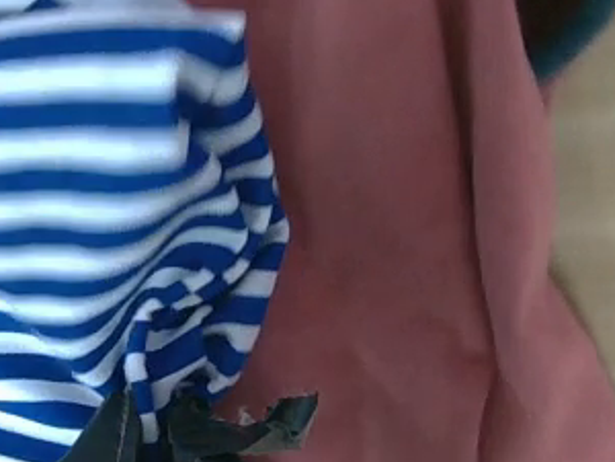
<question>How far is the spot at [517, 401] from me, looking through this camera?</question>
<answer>16.1 cm, roughly.</answer>
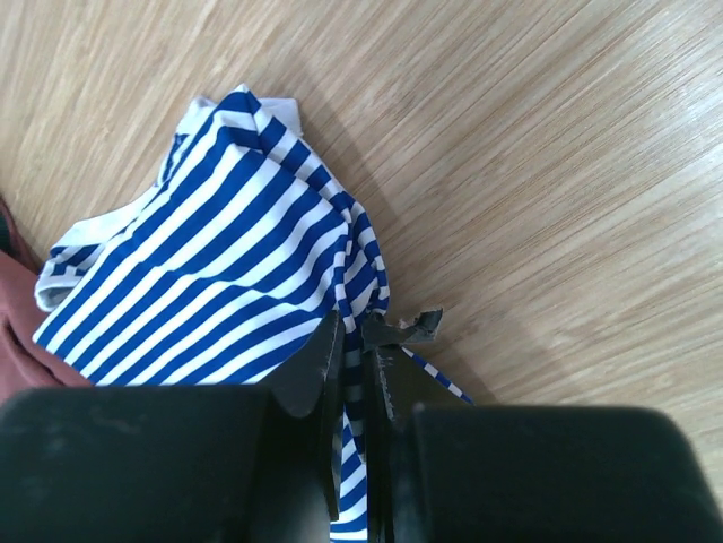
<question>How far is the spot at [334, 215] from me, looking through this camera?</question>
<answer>14.2 cm, roughly.</answer>
